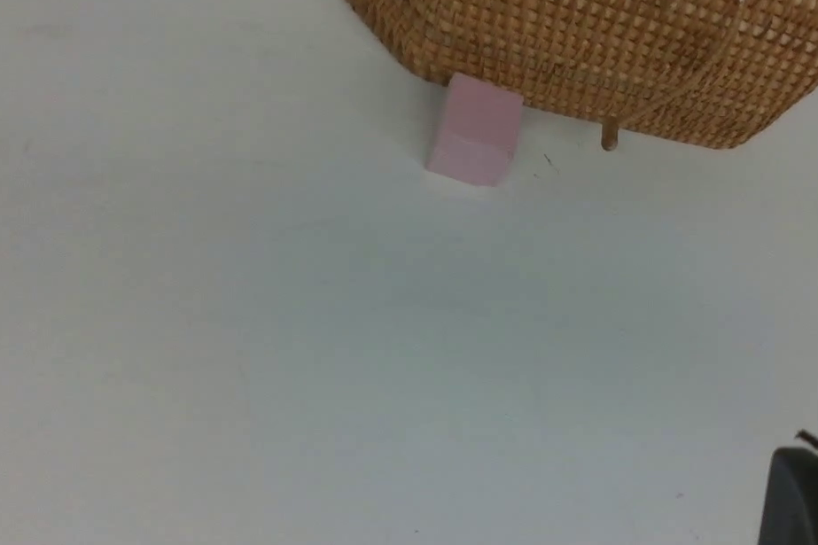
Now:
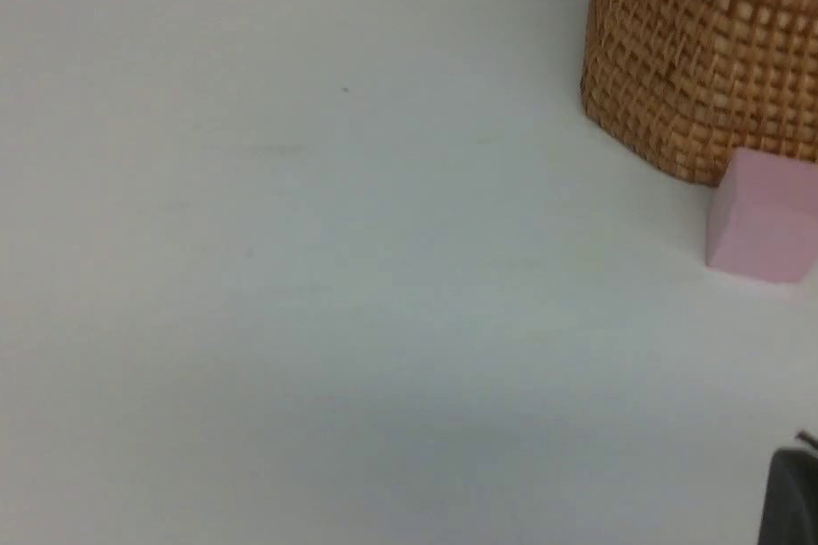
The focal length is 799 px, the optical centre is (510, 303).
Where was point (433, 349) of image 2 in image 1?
[189, 230]
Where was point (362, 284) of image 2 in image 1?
[125, 165]
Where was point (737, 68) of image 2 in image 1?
[456, 5]
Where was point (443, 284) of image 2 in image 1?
[200, 167]
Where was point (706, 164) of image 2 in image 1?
[438, 70]
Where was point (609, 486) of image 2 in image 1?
[322, 346]
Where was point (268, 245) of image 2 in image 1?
[36, 122]
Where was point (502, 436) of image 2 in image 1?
[243, 306]
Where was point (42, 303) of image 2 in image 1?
out of view
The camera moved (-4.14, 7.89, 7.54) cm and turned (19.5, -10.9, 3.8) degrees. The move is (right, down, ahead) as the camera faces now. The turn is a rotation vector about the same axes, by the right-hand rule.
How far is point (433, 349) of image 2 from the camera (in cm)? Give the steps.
Match in image 1: (189, 230)
Lens distortion: small
With the camera's turn undone = (189, 230) rotated by (-19.5, 10.9, -3.8) degrees = (354, 520)
Shift in y = 520 − 349 = 171 px
Pixels from centre = 520 − 303 = 217 px
Depth = (focal length × move down − pixels from centre × move ahead) / shift = (799 × 7.89 − 217 × 7.54) / 171 = (6304.11 − 1636.18) / 171 = 4667.93 / 171 = 27.3 cm
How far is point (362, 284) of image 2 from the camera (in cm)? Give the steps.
Match in image 1: (125, 165)
Lens distortion: small
With the camera's turn undone = (125, 165) rotated by (-19.5, 10.9, -3.8) degrees = (299, 460)
Shift in y = 460 − 284 = 176 px
Pixels from centre = 460 − 303 = 157 px
Depth = (focal length × move down − pixels from centre × move ahead) / shift = (799 × 7.89 − 157 × 7.54) / 176 = (6304.11 − 1183.78) / 176 = 5120.33 / 176 = 29.1 cm
